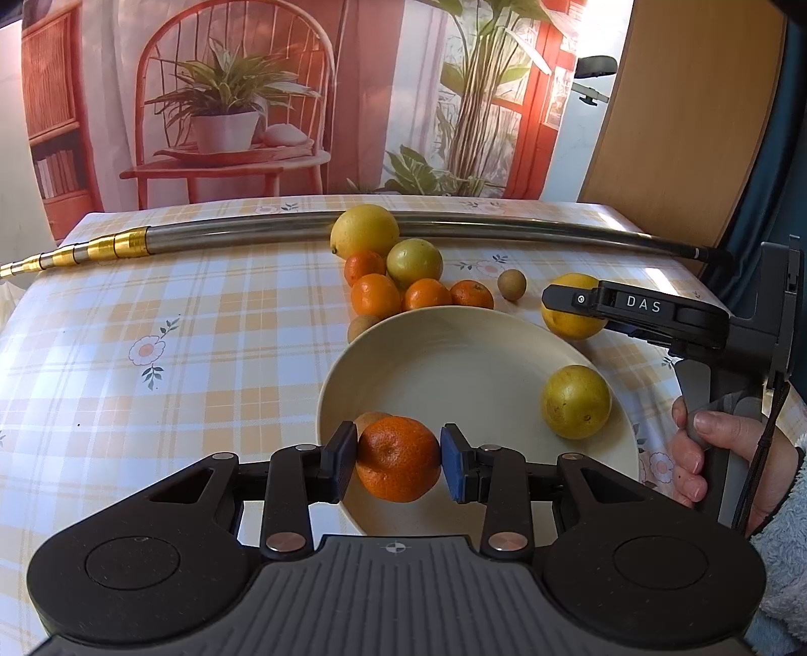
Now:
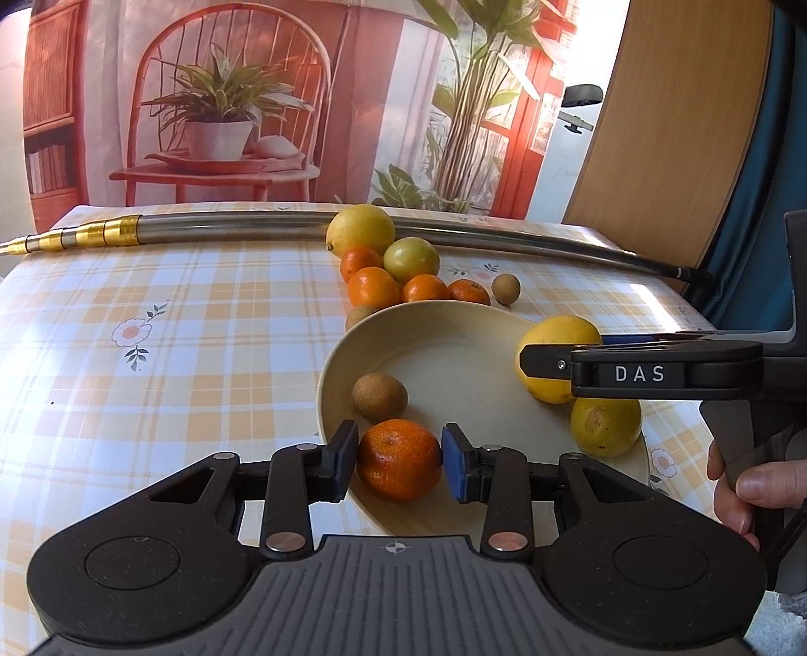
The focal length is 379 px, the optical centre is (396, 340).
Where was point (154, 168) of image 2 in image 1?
[164, 164]
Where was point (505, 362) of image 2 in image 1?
[506, 365]
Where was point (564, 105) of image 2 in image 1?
[577, 76]
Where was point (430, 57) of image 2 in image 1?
[436, 36]
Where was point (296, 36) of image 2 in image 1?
[296, 24]
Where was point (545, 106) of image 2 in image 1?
[557, 80]
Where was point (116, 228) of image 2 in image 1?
[126, 241]
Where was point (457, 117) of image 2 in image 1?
[467, 95]
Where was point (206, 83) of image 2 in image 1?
[208, 77]
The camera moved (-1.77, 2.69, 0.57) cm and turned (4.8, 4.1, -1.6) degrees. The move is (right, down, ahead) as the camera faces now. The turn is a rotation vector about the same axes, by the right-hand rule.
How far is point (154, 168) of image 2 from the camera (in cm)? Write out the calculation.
Same point in image 1: (164, 164)
Lens distortion: too large to triangulate
Estimated depth: about 60.3 cm
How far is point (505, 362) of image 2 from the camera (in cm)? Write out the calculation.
Same point in image 1: (506, 365)
Lens distortion: small
Corrected for the turn = (506, 365) rotated by (-4.8, -4.1, 1.6) degrees = (477, 399)
Shift in y = 399 - 362 = 37 px
Pixels from centre = 399 - 340 = 59 px
Depth = (focal length * move down - pixels from centre * move ahead) / shift = (379 * 2.69 - 59 * 0.57) / 37 = (1019.51 - 33.63) / 37 = 985.88 / 37 = 26.6 cm
